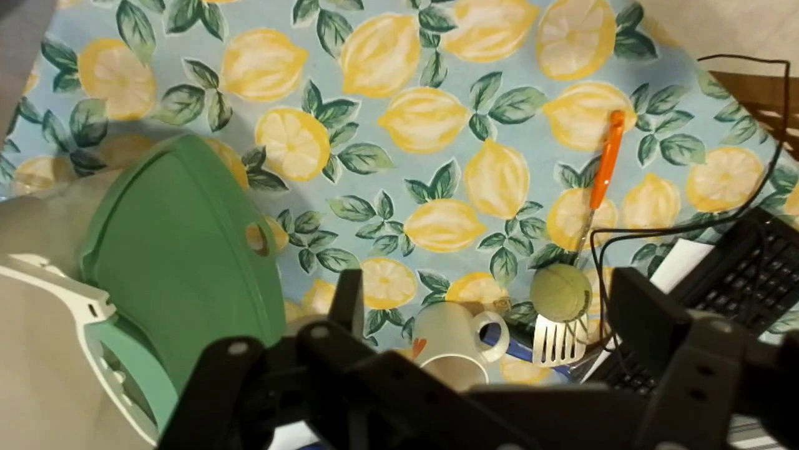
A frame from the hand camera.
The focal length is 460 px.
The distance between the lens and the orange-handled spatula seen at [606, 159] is 469 millimeters.
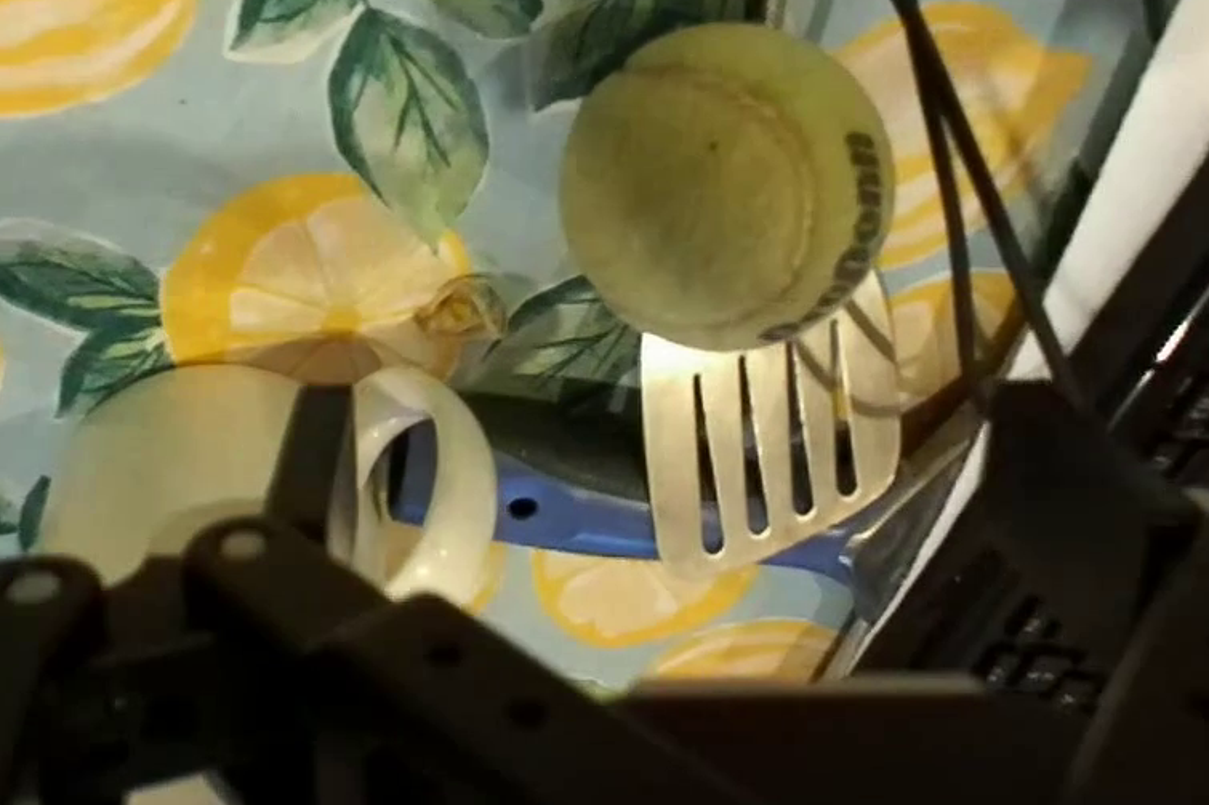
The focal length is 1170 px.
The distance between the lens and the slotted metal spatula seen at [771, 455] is 291 millimeters.
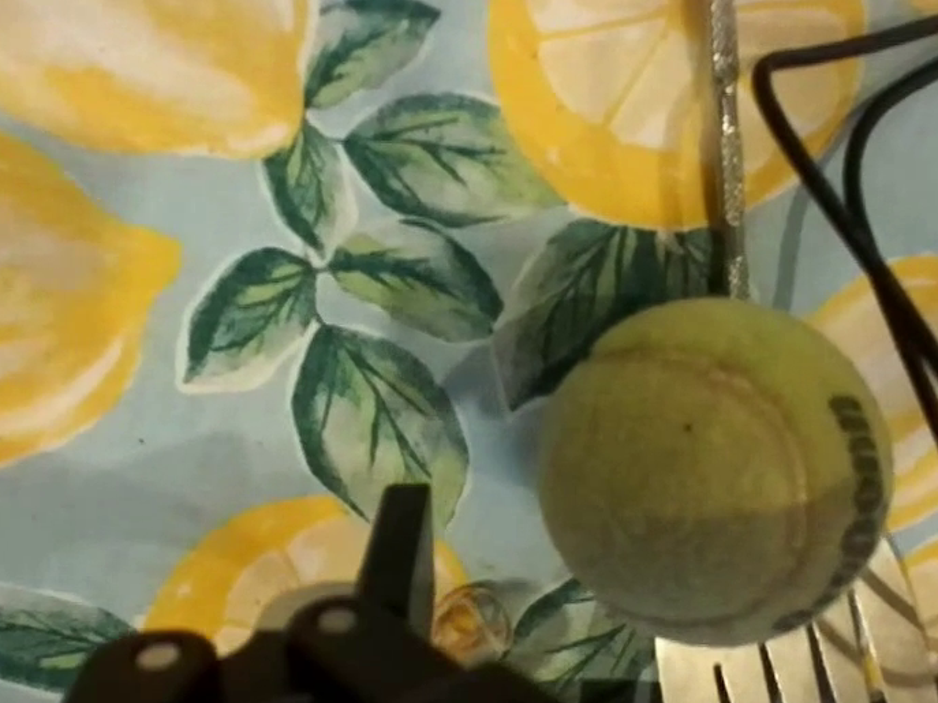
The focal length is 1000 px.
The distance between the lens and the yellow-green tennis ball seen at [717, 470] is 162 millimeters.
